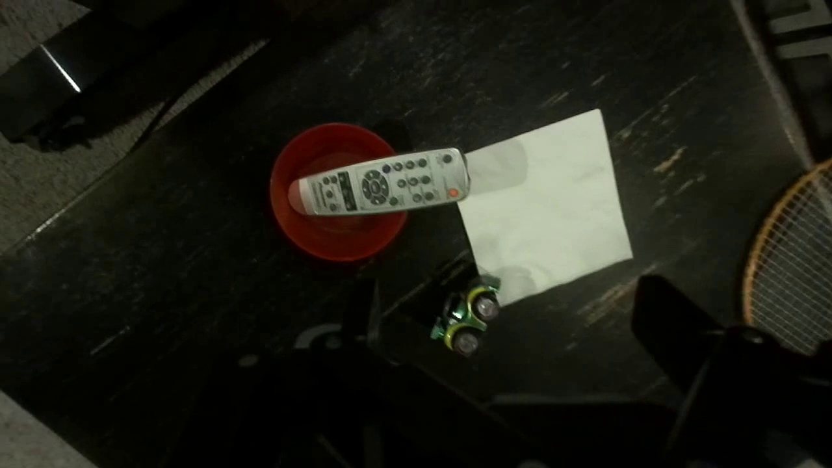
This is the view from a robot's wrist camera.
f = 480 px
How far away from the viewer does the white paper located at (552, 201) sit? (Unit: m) Around 0.496 metres.
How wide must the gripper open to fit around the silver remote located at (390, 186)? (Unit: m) Around 0.046 metres.
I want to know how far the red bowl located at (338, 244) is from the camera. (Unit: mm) Around 445 millimetres.
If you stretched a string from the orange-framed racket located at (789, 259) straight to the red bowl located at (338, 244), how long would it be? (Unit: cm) Around 52.3 centimetres.
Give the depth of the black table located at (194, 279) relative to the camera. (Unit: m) Around 0.461 metres.
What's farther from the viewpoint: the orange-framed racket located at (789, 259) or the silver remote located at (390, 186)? The orange-framed racket.
